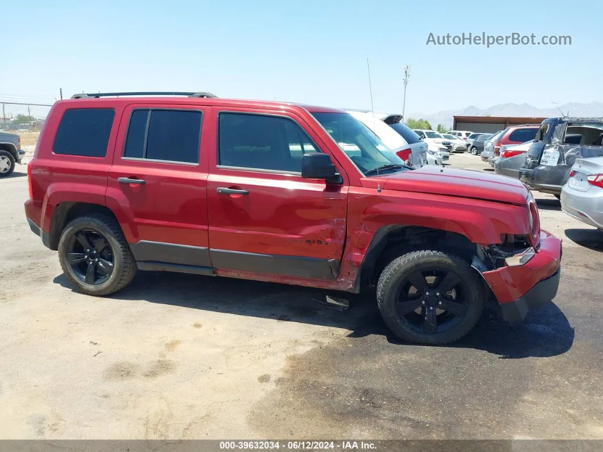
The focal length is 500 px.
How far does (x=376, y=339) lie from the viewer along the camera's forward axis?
416cm

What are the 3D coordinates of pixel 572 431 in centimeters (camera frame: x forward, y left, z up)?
(293, -160, -121)

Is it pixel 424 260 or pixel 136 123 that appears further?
pixel 136 123

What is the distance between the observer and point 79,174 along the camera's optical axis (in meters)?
4.82

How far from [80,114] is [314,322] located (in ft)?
10.1

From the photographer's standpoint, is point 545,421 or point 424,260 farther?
point 424,260

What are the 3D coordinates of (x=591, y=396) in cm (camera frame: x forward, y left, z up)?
(331, -193, -113)

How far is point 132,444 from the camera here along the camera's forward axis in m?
2.80

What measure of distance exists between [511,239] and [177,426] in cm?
275

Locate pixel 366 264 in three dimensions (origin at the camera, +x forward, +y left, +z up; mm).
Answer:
(4184, -543, -325)

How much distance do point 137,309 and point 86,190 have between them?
4.08 ft

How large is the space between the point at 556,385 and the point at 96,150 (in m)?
4.41

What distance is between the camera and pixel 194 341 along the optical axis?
4.09 meters

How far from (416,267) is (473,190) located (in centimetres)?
74

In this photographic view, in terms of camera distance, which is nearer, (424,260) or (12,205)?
(424,260)

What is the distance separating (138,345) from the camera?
13.1ft

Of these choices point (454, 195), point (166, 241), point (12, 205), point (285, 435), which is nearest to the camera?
point (285, 435)

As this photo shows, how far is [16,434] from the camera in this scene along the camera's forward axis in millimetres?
2891

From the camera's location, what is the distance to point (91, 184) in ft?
15.7

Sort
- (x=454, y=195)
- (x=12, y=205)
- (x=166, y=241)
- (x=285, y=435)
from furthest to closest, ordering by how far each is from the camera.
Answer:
(x=12, y=205)
(x=166, y=241)
(x=454, y=195)
(x=285, y=435)

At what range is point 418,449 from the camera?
9.13 feet

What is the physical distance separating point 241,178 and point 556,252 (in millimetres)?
2682

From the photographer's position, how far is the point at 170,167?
4559 mm
